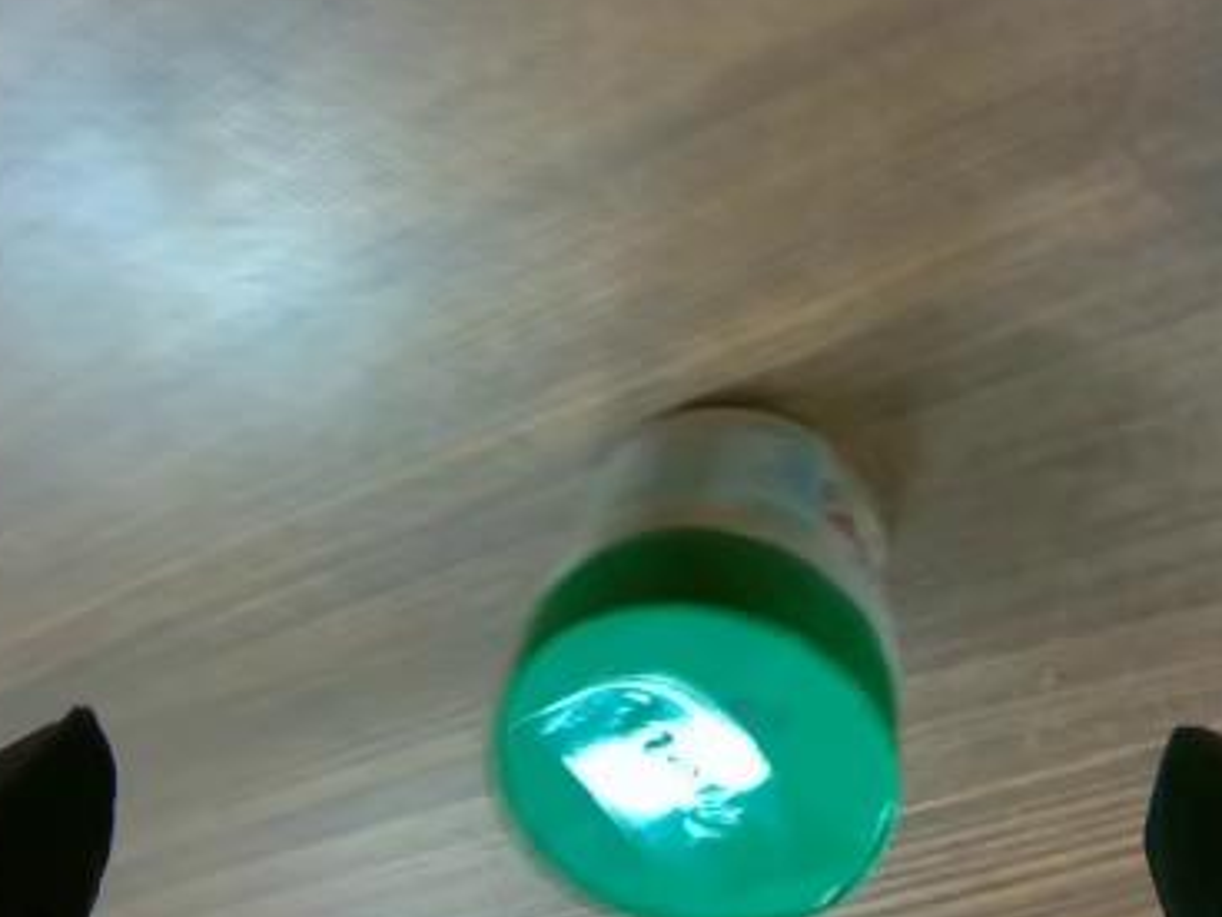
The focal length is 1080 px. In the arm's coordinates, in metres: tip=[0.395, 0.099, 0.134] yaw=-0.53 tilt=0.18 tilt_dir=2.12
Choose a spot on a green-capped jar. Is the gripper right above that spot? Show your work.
Green-capped jar: at (695, 722)
Spot straight below the gripper: (668, 618)
Gap right in the picture ≈ 0.004 m
Gap up in the picture ≈ -0.013 m
Picture right, in the arm's axes = (cos(yaw), sin(yaw)) = (cos(-0.53), sin(-0.53)) = (0.863, -0.506)
Picture up, in the arm's axes = (-sin(yaw), cos(yaw)) = (0.506, 0.863)
Move = gap right × picture right + gap up × picture up = 0.004 × (0.863, -0.506) + (-0.013) × (0.506, 0.863) = (-0.003, -0.013) m
Goal = tip + move = (0.395, 0.099) + (-0.003, -0.013) = (0.392, 0.086) m
Distance to move = √((-0.003)² + (-0.013)²) = 0.013 m
Lined up (within 0.02 m)? 0.013 < 0.02, so yes
